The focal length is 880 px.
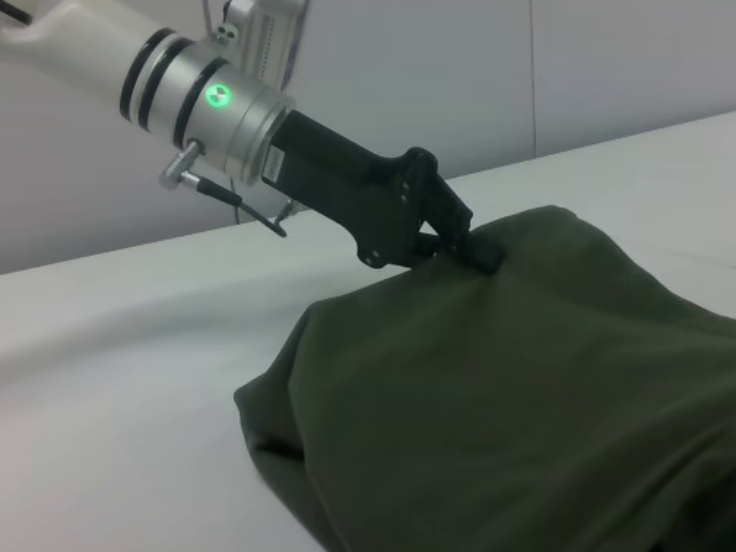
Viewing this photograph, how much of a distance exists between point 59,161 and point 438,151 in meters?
0.418

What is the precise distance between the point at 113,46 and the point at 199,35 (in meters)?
0.382

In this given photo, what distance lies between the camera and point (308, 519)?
370 millimetres

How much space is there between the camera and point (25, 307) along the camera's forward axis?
695mm

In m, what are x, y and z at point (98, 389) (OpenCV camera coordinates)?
(-0.160, 0.067, 0.529)

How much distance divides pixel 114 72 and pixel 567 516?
0.353 meters

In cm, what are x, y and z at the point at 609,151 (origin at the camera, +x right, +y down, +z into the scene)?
(28.8, -14.9, 105.8)

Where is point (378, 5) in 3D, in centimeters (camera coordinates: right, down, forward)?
(1.2, -28.8, 94.2)

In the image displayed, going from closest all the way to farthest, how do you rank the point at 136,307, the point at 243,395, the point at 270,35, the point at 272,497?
the point at 272,497
the point at 243,395
the point at 270,35
the point at 136,307

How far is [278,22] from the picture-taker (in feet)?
1.826

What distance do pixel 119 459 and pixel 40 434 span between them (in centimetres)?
6.3

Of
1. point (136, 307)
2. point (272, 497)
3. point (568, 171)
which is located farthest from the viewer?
point (568, 171)

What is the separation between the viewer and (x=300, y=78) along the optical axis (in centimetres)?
92.3

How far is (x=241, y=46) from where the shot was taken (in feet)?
1.829

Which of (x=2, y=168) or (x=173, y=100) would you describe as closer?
(x=173, y=100)

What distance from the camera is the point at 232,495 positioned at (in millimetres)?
399

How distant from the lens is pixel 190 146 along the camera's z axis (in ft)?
1.672

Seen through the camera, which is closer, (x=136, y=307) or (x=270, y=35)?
(x=270, y=35)

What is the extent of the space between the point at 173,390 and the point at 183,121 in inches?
6.12

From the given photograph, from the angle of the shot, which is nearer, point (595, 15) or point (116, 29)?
point (116, 29)

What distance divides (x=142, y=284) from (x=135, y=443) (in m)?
0.285

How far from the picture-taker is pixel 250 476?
0.413 meters

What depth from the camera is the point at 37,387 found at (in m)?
0.539
